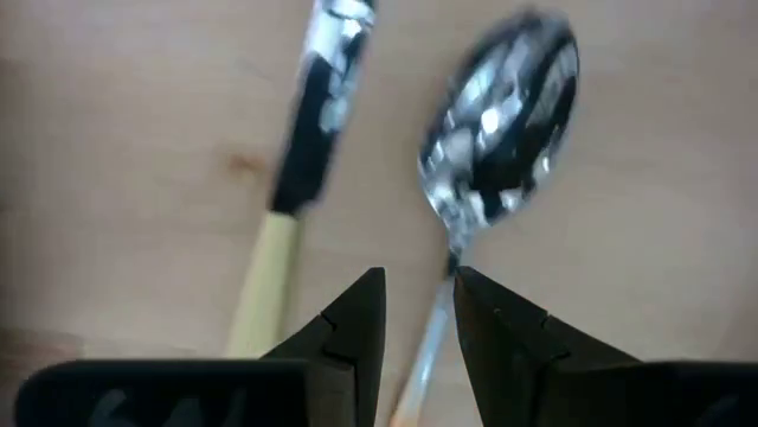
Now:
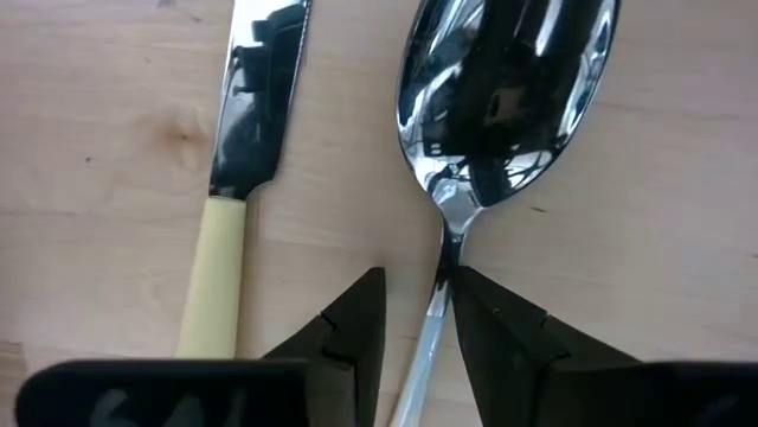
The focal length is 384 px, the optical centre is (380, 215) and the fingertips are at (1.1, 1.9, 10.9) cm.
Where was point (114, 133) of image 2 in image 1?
[192, 159]
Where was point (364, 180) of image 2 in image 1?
[386, 207]
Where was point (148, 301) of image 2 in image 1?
[210, 301]
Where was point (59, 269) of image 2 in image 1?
[128, 270]
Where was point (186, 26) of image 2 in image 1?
[259, 82]
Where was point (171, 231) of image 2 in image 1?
[230, 240]
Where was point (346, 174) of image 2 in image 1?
[372, 202]
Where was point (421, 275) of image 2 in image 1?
[427, 281]
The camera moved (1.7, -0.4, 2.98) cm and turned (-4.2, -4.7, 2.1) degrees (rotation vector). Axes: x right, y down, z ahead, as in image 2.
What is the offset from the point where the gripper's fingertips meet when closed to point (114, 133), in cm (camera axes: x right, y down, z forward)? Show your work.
Match in image 1: (192, 159)
Lens distortion: small
With the camera's turn undone = (192, 159) rotated by (4.2, 4.7, -2.1) degrees = (225, 139)
Shift in x = 225 - 114 = 111 px
Pixels from centre = 225 - 380 = -155 px
Depth = (focal length * move right - pixels from centre * move ahead) / shift = (384 * 1.7 - (-155) * 2.98) / 111 = (652.8 - (-461.9)) / 111 = 1114.7 / 111 = 10.0 cm
Right of the camera = (x - centre x) * depth / focal length = (114 - 380) * 10.0 / 384 = -6.9 cm
Down from the camera = (y - centre y) * depth / focal length = (133 - 215) * 10.0 / 384 = -2.1 cm
Offset = (right, down, depth) - fingertips = (-6.9, -2.1, 10.0) - (1.1, 1.9, 10.9) = (-8.0, -4.0, -0.9) cm
If I closed now, would that point be between the fingertips? no
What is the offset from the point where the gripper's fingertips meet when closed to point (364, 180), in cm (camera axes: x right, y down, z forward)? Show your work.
Match in image 1: (386, 207)
Lens distortion: small
With the camera's turn undone = (386, 207) rotated by (4.2, 4.7, -2.1) degrees = (417, 178)
Shift in x = 417 - 364 = 53 px
Pixels from centre = 417 - 380 = 37 px
Depth = (focal length * move right - pixels from centre * move ahead) / shift = (384 * 1.7 - 37 * 2.98) / 53 = (652.8 - 110.26) / 53 = 542.54 / 53 = 10.2 cm
Right of the camera = (x - centre x) * depth / focal length = (364 - 380) * 10.2 / 384 = -0.4 cm
Down from the camera = (y - centre y) * depth / focal length = (180 - 215) * 10.2 / 384 = -0.9 cm
Offset = (right, down, depth) - fingertips = (-0.4, -0.9, 10.2) - (1.1, 1.9, 10.9) = (-1.5, -2.8, -0.7) cm
If I closed now, would that point be between the fingertips? no
